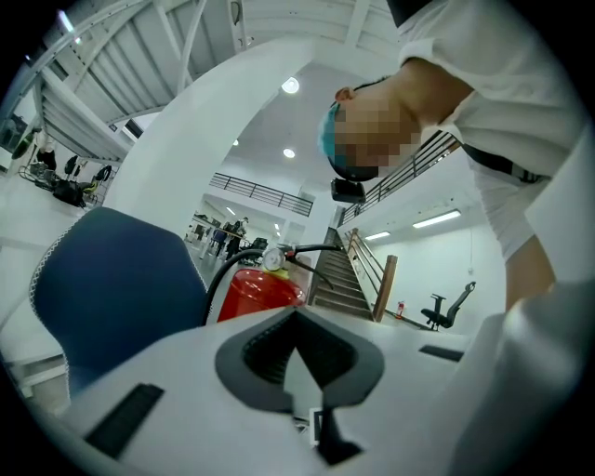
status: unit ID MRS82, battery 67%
**Less than 0.8 m from the camera: is that where the spot at pixel x=194, y=174 is?**
Yes.

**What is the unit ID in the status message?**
The unit ID is MRS82.

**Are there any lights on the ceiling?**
Yes, there are lights on the ceiling.

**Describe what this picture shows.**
A fisheye view of a bright white indoor space shows a gripper in front, a red fire extinguisher beside a blue chair, a person in white leaning in, and stairs behind.

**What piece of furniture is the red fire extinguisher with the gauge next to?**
A dark blue chair

